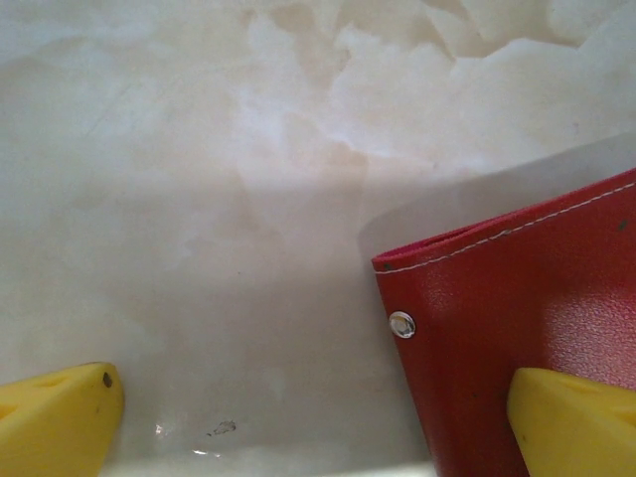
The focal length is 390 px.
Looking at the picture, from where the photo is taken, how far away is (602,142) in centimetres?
10.4

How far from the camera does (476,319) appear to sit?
0.288 feet

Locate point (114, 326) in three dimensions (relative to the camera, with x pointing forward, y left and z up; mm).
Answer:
(94, 48, -20)

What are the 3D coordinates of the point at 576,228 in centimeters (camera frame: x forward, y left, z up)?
(8.7, -6.0, 0.3)

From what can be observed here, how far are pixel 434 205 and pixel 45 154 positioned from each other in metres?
0.095

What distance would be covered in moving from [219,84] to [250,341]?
0.206ft

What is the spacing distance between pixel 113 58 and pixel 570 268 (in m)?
0.116

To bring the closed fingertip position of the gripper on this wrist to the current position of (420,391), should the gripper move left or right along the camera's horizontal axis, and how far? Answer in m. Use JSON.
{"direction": "right", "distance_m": 0.025}

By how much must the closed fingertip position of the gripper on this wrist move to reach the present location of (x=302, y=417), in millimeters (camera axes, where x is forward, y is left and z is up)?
(6, 3, -11)

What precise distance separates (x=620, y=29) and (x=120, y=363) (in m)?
0.154

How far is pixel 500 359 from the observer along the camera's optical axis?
3.53 inches

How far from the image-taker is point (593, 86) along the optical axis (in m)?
0.102

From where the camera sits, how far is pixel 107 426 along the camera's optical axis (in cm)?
8.9

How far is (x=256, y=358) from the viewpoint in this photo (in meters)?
0.098

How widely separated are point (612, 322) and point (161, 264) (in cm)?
10.9

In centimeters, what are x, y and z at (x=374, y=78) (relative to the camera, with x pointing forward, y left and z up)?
(9.7, -1.6, 4.1)

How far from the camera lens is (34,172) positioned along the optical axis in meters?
0.090

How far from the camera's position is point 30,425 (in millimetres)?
66

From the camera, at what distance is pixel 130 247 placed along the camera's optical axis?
0.093 metres

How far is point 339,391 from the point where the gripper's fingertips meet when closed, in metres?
0.010

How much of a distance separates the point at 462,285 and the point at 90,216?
0.087 m

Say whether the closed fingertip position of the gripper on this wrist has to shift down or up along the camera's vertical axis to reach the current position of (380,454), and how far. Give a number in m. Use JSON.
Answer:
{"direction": "down", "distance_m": 0.022}
